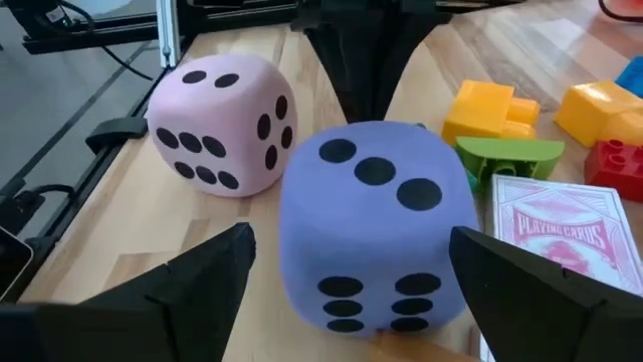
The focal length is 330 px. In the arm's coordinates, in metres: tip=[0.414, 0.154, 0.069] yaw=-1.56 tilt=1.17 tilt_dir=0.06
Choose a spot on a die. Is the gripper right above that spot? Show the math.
Die: pixel (222, 112)
Spot straight below the gripper: (354, 253)
Offset right in the image ~ -0.070 m
Offset up in the image ~ 0.104 m
Image right, in the arm's axes = (cos(yaw), sin(yaw)) = (cos(-1.56), sin(-1.56)) = (0.011, -1.000)
Image up, in the arm's axes = (-sin(yaw), cos(yaw)) = (1.000, 0.011)
Move = offset right * image right + offset up * image up = -0.070 * (0.011, -1.000) + 0.104 * (1.000, 0.011) = (0.103, 0.071) m
Target = tip + move = (0.414, 0.154) + (0.103, 0.071) = (0.517, 0.225) m
Length of the move = sqrt(0.103**2 + 0.071**2) = 0.125 m
Lined up (within 0.02 m)? 0.125 >= 0.02, so no
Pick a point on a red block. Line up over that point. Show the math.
Red block: pixel (615, 159)
Spot straight below the gripper: (354, 253)
Offset right in the image ~ 0.167 m
Offset up in the image ~ 0.091 m
Image right, in the arm's axes = (cos(yaw), sin(yaw)) = (cos(-1.56), sin(-1.56)) = (0.011, -1.000)
Image up, in the arm's axes = (-sin(yaw), cos(yaw)) = (1.000, 0.011)
Move = offset right * image right + offset up * image up = 0.167 * (0.011, -1.000) + 0.091 * (1.000, 0.011) = (0.093, -0.166) m
Target = tip + move = (0.414, 0.154) + (0.093, -0.166) = (0.507, -0.012) m
Length of the move = sqrt(0.093**2 + (-0.166)**2) = 0.190 m
Lined up already (within 0.02 m)? 0.190 >= 0.02, so no
